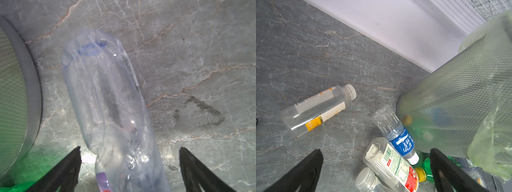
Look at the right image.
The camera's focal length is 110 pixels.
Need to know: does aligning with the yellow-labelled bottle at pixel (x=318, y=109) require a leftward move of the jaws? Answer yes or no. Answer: yes
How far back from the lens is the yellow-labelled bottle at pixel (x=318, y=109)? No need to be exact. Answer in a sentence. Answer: The camera is 0.21 m from the yellow-labelled bottle at pixel (x=318, y=109).
